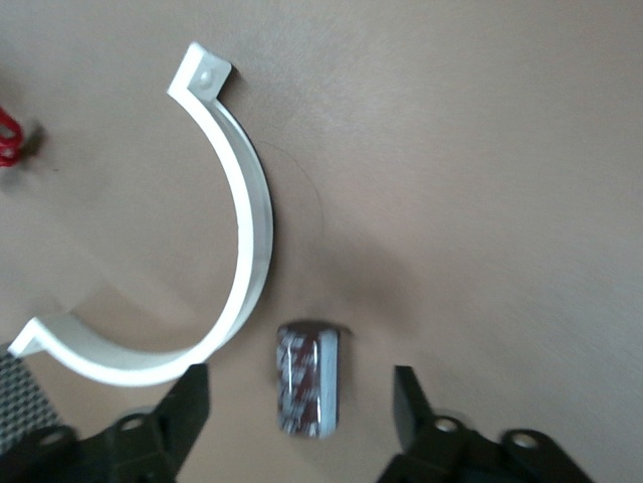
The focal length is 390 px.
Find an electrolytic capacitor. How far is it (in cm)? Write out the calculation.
Position in the image: (306, 344)
Edge pixels: (278, 379), (338, 379)
Apparent size = 338 − 278 = 60 px
Actual size ≈ 2.7 cm
Distance from the camera = focal length × actual size ÷ apparent size = 390 × 2.7 ÷ 60 = 17.6 cm
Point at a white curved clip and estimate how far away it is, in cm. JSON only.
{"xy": [63, 336], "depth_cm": 21.6}
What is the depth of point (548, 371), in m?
0.172
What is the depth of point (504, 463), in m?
0.100
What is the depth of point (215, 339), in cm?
18.5
